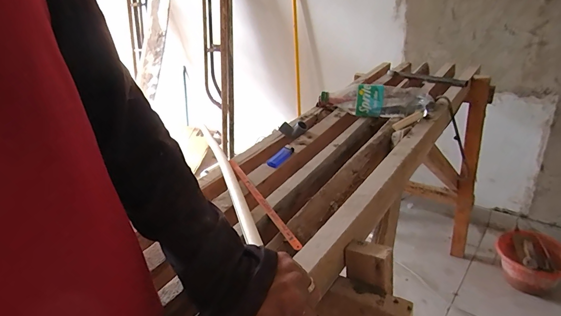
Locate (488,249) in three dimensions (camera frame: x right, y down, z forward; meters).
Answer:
(0.993, 0.435, 1.537)

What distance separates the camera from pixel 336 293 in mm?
442

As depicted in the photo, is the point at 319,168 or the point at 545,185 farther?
the point at 545,185

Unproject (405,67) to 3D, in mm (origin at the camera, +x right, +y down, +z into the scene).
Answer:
(524, -379, 1355)

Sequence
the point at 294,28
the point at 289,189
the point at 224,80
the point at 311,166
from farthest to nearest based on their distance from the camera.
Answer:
the point at 224,80, the point at 294,28, the point at 311,166, the point at 289,189

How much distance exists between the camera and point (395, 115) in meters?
0.86

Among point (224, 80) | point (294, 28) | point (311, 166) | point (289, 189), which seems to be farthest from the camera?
point (224, 80)

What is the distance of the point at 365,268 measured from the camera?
456mm

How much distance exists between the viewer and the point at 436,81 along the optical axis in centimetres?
110.7

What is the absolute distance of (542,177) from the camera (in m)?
1.47

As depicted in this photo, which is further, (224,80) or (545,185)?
(224,80)

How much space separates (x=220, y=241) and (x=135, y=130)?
143 millimetres

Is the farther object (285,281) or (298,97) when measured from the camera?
(298,97)

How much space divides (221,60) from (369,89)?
64.29 inches

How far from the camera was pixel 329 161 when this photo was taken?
671mm

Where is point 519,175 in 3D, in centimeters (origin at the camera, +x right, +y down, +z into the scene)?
(112.2, 8.1, 151.4)

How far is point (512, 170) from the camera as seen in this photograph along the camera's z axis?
5.006 ft

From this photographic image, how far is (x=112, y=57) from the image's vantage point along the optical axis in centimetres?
30.2

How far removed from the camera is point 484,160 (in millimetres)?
1609

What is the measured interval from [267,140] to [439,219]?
1378 millimetres

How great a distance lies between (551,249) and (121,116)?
162.2cm

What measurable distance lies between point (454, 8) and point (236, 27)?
1351mm

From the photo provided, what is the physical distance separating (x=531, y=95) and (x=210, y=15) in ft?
6.35
